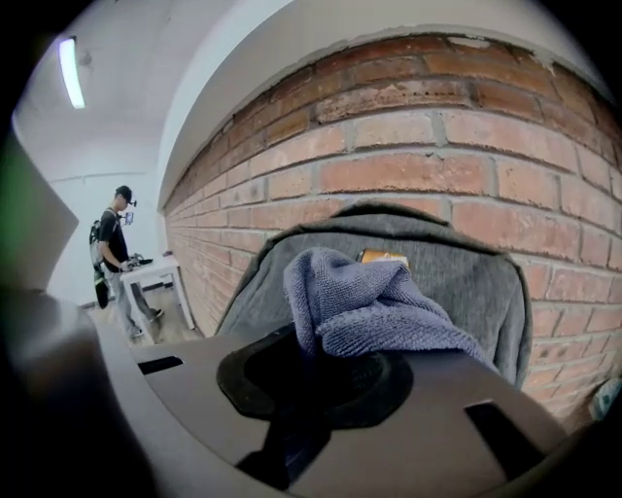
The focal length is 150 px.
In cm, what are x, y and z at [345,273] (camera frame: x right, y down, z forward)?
(1.7, 1.7, 9.1)

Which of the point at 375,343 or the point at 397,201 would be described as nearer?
the point at 375,343

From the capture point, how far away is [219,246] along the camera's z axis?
0.45 metres

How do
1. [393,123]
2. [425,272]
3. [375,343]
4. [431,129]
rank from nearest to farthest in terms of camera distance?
1. [375,343]
2. [425,272]
3. [431,129]
4. [393,123]

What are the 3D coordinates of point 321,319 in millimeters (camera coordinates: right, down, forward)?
(2, 42, 81)

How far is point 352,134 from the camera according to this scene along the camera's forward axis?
175 millimetres

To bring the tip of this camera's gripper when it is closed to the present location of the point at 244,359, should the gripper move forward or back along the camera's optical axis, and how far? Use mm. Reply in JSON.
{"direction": "back", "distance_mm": 56}

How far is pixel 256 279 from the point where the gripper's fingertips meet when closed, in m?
0.08

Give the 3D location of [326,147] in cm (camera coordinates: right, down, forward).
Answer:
(1.3, -15.3, 20.0)

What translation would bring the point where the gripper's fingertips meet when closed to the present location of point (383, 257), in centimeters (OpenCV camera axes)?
(6.0, -4.5, 0.6)

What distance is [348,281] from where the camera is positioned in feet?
0.28

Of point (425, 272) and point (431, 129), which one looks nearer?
point (425, 272)

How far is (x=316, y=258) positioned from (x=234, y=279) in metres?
0.42

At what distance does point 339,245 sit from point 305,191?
5.33 inches

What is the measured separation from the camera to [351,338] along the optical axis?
67 mm

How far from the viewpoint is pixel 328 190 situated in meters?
0.21

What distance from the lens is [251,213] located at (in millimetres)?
320

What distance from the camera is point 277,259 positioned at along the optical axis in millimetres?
156

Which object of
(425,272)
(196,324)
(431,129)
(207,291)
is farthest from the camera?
(196,324)

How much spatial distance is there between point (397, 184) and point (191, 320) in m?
1.97

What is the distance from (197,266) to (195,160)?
1.782ft

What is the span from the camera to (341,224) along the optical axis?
146mm

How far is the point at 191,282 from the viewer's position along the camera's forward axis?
0.85 m

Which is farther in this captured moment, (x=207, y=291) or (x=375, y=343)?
(x=207, y=291)

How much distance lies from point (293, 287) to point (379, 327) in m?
0.06

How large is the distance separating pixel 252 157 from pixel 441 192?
1.200ft

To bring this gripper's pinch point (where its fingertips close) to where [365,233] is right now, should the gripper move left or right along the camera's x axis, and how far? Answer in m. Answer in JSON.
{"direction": "right", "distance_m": 0.052}
